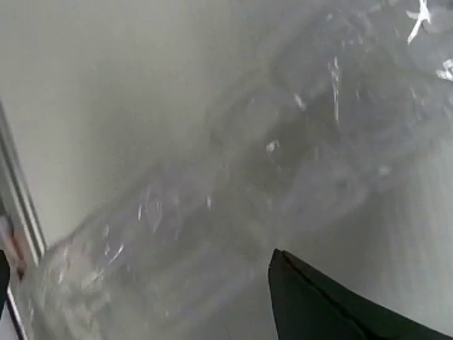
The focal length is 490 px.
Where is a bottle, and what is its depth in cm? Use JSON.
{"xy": [401, 61], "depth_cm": 16.8}
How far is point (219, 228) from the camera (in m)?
0.216
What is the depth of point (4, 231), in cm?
28.3
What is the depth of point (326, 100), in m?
0.183
